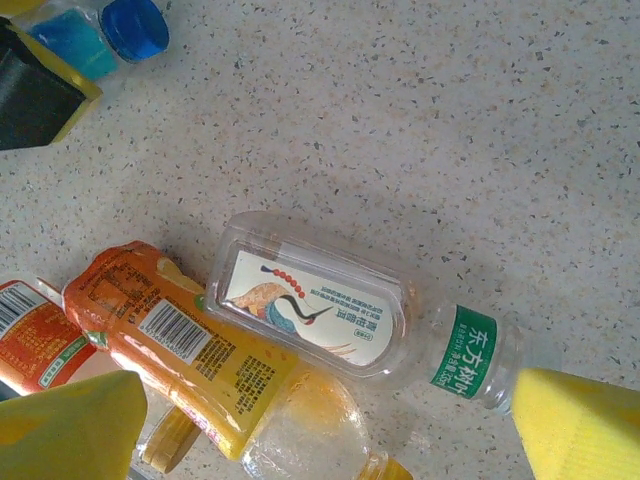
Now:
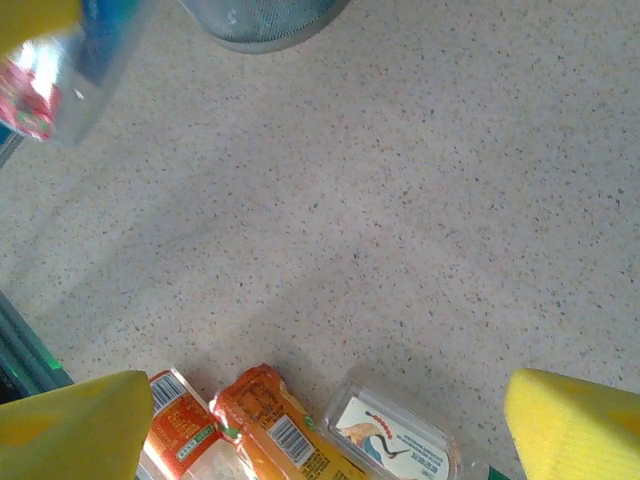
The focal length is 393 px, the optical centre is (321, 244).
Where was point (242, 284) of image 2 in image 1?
[101, 148]
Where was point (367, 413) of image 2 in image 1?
[264, 269]
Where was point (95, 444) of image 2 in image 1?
on the gripper
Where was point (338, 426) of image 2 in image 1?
[229, 297]
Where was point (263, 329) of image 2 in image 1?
[140, 201]
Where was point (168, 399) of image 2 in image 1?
[15, 315]
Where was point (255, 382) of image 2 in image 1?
[114, 265]
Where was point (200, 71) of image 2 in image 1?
out of view
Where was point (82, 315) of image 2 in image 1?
out of view
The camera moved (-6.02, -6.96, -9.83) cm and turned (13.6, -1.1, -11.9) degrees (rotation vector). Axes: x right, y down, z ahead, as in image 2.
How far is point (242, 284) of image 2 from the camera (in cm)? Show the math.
In image 1: (101, 148)
Lens distortion: small
Corrected for the turn = (101, 148) rotated by (-13.6, 1.1, 11.9) degrees = (133, 203)
Parallax in x = 133 - 242 = -109 px
Pixels from centre = 133 - 321 = -188 px
Depth = (focal length * move right - pixels from centre * move ahead) / parallax = (393 * (-6.02) - (-188) * (-9.83)) / (-109) = (-2365.86 - 1848.04) / (-109) = -4213.9 / (-109) = 38.7 cm
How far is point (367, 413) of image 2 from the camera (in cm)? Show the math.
In image 1: (264, 269)
Lens distortion: small
Corrected for the turn = (264, 269) rotated by (-13.6, 1.1, 11.9) degrees = (255, 353)
Parallax in x = 255 - 367 = -112 px
Pixels from centre = 255 - 321 = -66 px
Depth = (focal length * move right - pixels from centre * move ahead) / parallax = (393 * (-6.02) - (-66) * (-9.83)) / (-112) = (-2365.86 - 648.78) / (-112) = -3014.64 / (-112) = 26.9 cm
